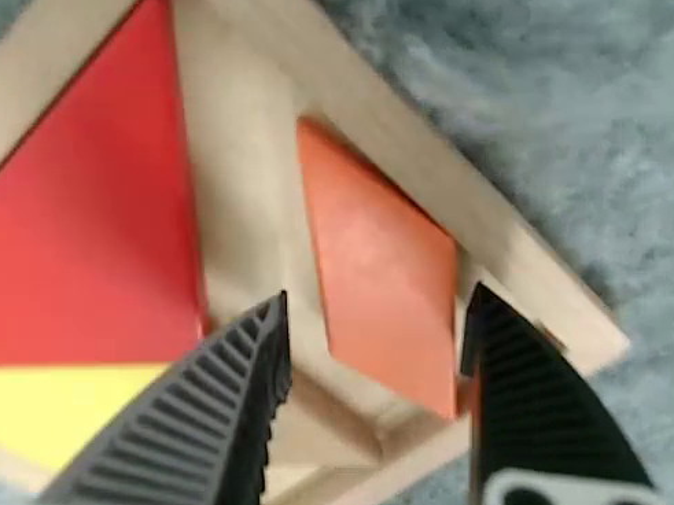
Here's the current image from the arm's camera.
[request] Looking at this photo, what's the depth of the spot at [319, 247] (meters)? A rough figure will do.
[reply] 0.11
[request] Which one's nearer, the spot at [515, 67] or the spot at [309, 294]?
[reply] spot at [515, 67]
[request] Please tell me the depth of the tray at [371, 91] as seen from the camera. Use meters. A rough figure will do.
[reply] 0.09
